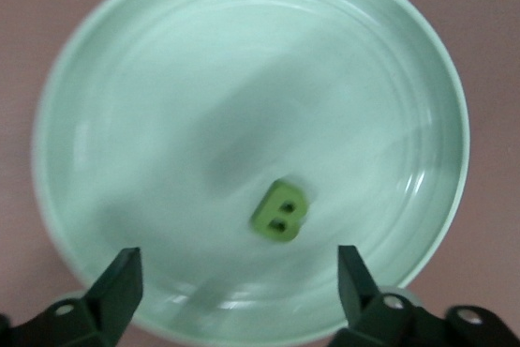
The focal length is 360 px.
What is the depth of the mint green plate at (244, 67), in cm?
16.2
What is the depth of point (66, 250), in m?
0.167
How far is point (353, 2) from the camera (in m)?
0.158
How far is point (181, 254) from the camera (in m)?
0.197
